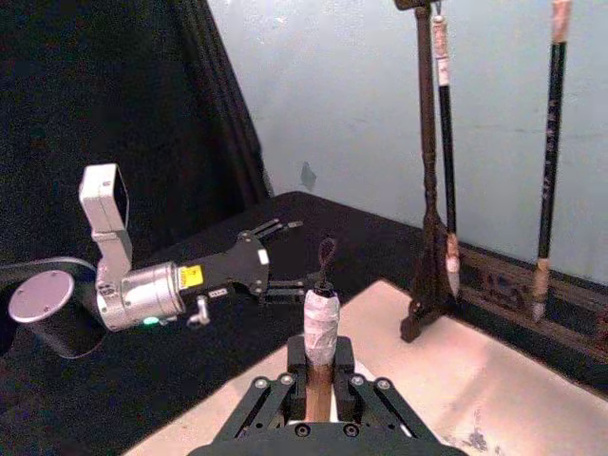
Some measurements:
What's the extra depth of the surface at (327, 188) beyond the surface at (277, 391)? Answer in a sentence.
The distance from the camera to the surface at (327, 188) exceeds that to the surface at (277, 391) by 0.699m.

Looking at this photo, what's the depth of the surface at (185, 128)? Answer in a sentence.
The surface at (185, 128) sits 0.928m from the camera.

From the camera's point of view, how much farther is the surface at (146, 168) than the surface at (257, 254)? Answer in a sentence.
The surface at (146, 168) is more remote from the camera than the surface at (257, 254) by 0.495m.

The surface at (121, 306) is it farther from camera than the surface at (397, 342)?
no

